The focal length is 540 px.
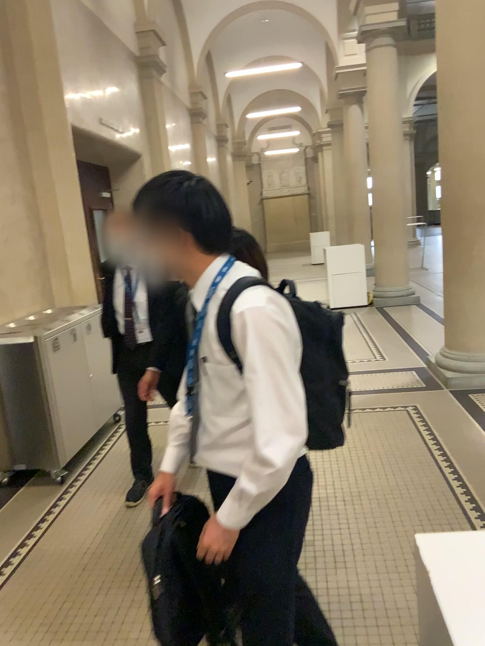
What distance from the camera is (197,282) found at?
1372mm

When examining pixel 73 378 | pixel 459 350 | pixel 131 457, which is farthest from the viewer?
pixel 459 350

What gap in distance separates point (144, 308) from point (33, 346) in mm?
858

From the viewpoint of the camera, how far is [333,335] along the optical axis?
137 cm

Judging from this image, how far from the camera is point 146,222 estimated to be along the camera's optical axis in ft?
4.40

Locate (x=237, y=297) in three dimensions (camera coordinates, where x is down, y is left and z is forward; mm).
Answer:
(-41, 9, 1224)

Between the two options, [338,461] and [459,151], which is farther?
[459,151]

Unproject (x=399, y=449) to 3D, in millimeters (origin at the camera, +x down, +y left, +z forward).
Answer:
(864, -1022, 3490)

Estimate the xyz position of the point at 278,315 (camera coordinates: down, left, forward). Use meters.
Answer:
(0.00, -0.08, 1.21)

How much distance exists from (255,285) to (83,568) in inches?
79.2

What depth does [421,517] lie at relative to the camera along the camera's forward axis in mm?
2725

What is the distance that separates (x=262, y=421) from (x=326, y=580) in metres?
1.50

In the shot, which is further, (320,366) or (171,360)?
(171,360)

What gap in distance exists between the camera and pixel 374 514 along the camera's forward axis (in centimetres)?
277

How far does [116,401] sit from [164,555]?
9.94 ft

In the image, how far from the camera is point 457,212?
4.37 m

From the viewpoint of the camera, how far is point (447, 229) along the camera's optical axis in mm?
4477

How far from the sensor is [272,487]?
1230mm

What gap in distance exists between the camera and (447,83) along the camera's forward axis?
14.1 ft

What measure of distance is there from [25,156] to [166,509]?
3832 mm

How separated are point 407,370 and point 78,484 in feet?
9.86

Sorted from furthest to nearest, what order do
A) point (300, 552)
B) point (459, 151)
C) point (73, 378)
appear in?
point (459, 151) → point (73, 378) → point (300, 552)

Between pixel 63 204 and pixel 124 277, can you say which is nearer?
pixel 124 277
